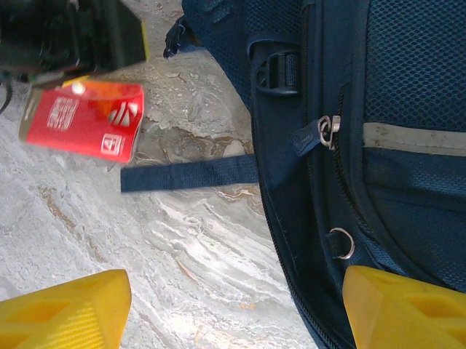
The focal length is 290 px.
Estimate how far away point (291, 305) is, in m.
0.216
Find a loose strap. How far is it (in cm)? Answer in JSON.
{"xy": [189, 174], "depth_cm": 25.8}
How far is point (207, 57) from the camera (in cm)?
27.2
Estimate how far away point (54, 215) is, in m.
0.300
